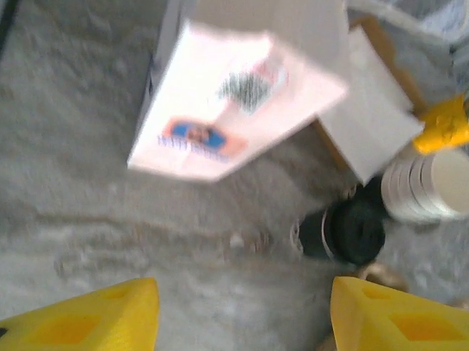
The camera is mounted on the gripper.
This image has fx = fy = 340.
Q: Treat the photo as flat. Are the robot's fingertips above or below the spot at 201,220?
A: Below.
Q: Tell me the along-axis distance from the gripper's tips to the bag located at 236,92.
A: Approx. 17.9 cm.
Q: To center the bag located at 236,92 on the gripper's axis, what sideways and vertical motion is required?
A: Left: 0.6 cm, up: 1.6 cm.
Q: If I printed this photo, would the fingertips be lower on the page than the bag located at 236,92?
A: Yes.
